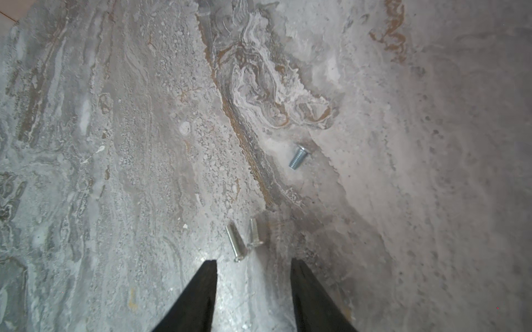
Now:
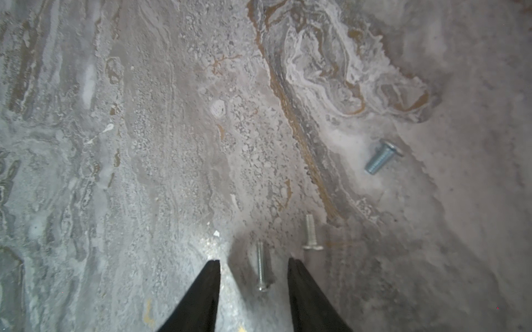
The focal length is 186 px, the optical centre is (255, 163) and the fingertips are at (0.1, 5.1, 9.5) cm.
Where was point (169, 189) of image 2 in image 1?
[148, 194]
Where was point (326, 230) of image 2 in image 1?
[265, 214]
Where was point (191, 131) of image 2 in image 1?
[165, 146]
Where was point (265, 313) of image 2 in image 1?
[223, 286]
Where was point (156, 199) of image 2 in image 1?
[138, 203]
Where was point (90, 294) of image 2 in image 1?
[84, 289]
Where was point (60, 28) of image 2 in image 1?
[62, 72]
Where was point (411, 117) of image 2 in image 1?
[320, 125]
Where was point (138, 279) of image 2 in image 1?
[124, 271]
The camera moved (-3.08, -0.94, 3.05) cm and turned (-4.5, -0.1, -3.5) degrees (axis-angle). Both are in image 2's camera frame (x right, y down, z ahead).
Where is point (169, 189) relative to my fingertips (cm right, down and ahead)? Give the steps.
In image 1: (148, 194)
Lens distortion: small
With the camera's turn undone = (148, 194) rotated by (4.5, 0.1, 3.5) degrees = (148, 173)
Shift in x = 148 - 169 = -21 px
Pixels from centre = 148 - 255 = -107 px
Depth = (focal length × move right - pixels from centre × move ahead) / shift = (186 × (-3.08) - (-107) × 3.05) / (-21) = (-572.88 - (-326.35)) / (-21) = -246.53 / (-21) = 11.7 cm
Right of the camera = (x - centre x) × depth / focal length = (169 - 255) × 11.7 / 186 = -5.4 cm
Down from the camera = (y - centre y) × depth / focal length = (189 - 163) × 11.7 / 186 = 1.6 cm
From the fingertips = (right, down, depth) - fingertips = (-5.4, 1.6, 11.7) - (0.1, 5.1, 9.5) = (-5.5, -3.5, 2.2) cm
Between the fingers? no
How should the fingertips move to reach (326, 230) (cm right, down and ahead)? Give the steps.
In image 1: (265, 214)
Lens distortion: small
With the camera's turn undone = (265, 214) rotated by (4.5, 0.1, 3.5) degrees = (263, 199)
Shift in x = 263 - 326 = -63 px
Pixels from centre = 263 - 255 = 8 px
Depth = (focal length × move right - pixels from centre × move ahead) / shift = (186 × (-3.08) - 8 × 3.05) / (-63) = (-572.88 - 24.4) / (-63) = -597.28 / (-63) = 9.5 cm
Right of the camera ≈ 3.6 cm
Down from the camera ≈ 3.2 cm
From the fingertips = (right, down, depth) - fingertips = (3.6, 3.2, 9.5) - (0.1, 5.1, 9.5) = (3.5, -1.9, 0.0) cm
Between the fingers? maybe
